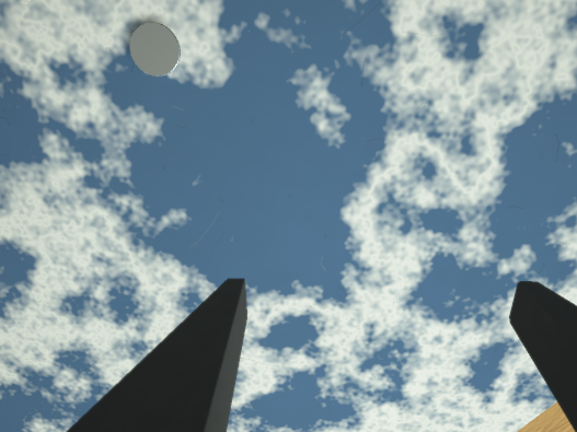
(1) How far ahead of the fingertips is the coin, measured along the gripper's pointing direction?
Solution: 5.4 in
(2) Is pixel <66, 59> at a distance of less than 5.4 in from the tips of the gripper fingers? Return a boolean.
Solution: False
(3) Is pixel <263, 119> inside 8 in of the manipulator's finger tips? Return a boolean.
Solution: True
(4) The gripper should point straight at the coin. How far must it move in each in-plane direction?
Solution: Left 3.9 in; up 2.3 in
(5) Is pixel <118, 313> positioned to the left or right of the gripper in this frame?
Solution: Left
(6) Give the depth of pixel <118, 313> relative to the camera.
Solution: 11.5 in
